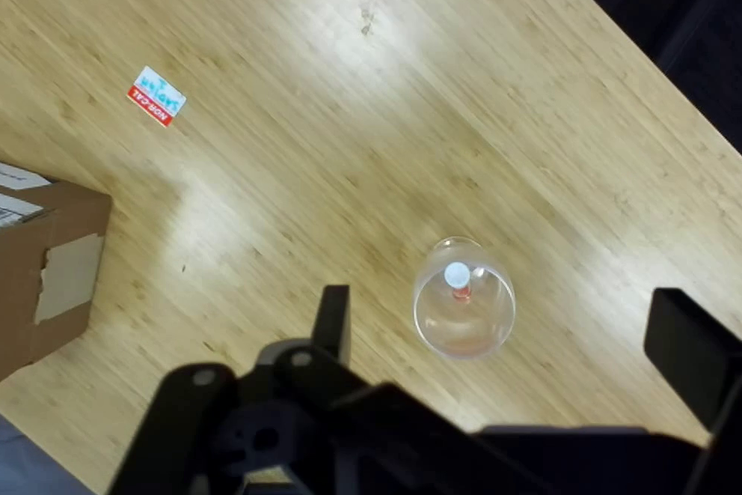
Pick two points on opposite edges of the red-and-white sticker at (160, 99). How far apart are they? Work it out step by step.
Physical size ≈ 5.0 cm
Edge pixels: (136, 80), (176, 113)
Size in the image = sqrt((176 - 136)^2 + (113 - 80)^2) = 52 px
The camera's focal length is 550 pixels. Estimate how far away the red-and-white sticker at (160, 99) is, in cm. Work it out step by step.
Depth = focal length * physical size / size in the image = 550 * 5.0 / 52 = 52.9 cm
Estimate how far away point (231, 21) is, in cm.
52.5
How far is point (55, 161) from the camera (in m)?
0.569
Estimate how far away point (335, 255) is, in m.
0.566
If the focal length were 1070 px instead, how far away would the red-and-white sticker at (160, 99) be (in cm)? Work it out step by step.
Depth = focal length * physical size / size in the image = 1070 * 5.0 / 52 = 102.9 cm
